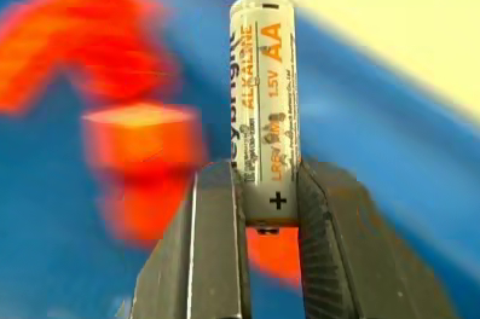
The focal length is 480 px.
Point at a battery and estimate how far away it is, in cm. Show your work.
Position in the image: (262, 34)
Edge pixels: (231, 112), (296, 110)
Size in pixels = sqrt((296 - 231)^2 + (112 - 110)^2) = 65 px
True size ≈ 1.3 cm
Depth = focal length * true size / size in pixels = 480 * 1.3 / 65 = 9.6 cm
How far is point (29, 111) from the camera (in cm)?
20.8
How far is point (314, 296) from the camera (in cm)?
7.4
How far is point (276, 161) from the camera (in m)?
0.094
